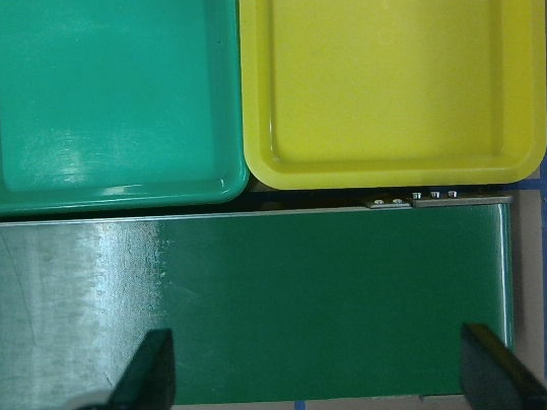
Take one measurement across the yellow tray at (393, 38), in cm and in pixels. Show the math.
Real size ≈ 26.3 cm
Edge pixels: (241, 56), (543, 52)
Apparent size = √((543 − 241)² + (56 − 52)²) = 302 px
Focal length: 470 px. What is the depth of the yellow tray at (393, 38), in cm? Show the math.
Depth = focal length × real size / apparent size = 470 × 26.3 / 302 = 40.9 cm
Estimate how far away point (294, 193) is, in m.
0.441
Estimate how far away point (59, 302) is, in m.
0.377
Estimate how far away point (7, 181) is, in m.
0.440
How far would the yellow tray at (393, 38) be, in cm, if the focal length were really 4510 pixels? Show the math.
Depth = focal length × real size / apparent size = 4510 × 26.3 / 302 = 392.8 cm
